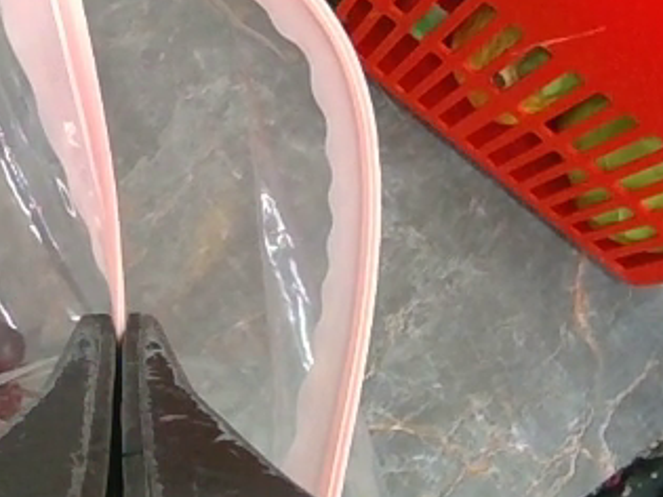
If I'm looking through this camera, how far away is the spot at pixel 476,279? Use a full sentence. The spot at pixel 476,279 has a depth from the camera of 19.8 inches.
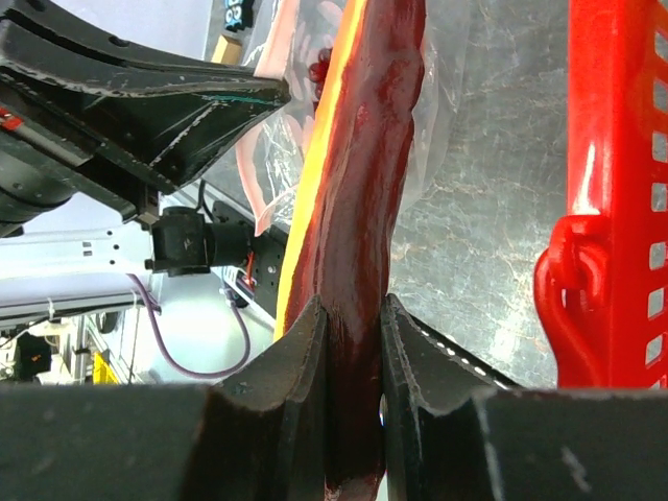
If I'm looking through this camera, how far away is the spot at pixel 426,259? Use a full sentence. The spot at pixel 426,259 has a depth from the camera of 17.5 inches.
